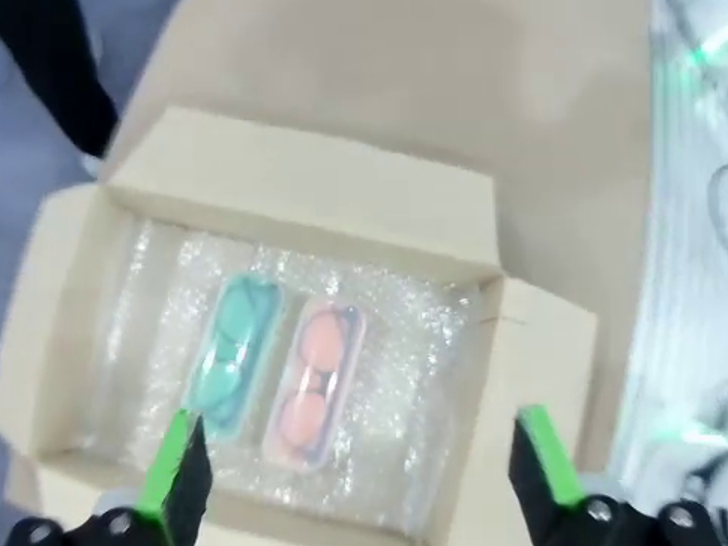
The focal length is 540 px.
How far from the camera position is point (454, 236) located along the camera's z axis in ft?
1.535

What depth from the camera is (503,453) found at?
1.348ft

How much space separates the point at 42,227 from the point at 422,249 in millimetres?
359

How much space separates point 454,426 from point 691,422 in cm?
44.4

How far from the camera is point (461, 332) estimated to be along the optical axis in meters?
0.528

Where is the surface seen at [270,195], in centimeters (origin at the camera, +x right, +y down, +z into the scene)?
(-7.9, -6.6, 45.9)

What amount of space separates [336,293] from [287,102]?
0.212 metres

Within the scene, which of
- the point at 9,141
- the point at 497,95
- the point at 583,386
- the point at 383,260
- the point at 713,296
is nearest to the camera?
the point at 583,386

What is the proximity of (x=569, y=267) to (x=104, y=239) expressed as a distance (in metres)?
0.466

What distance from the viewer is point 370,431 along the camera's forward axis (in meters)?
0.499

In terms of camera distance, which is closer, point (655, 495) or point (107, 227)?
point (107, 227)

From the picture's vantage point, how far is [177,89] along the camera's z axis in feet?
1.813

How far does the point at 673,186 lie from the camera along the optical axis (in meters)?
0.748

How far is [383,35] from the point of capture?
0.588 m

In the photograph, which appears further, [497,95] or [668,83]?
[668,83]

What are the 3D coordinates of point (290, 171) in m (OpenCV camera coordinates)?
(-0.064, -0.089, 0.469)

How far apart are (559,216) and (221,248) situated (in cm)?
35.6

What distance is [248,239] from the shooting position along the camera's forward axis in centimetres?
52.0

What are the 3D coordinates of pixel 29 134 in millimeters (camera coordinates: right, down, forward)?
(-1041, -437, 1439)

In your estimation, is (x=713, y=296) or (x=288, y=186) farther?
(x=713, y=296)

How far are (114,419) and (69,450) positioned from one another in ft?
0.186

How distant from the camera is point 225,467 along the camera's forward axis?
479 mm

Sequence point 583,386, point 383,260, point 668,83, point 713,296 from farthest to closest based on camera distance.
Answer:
1. point 668,83
2. point 713,296
3. point 383,260
4. point 583,386
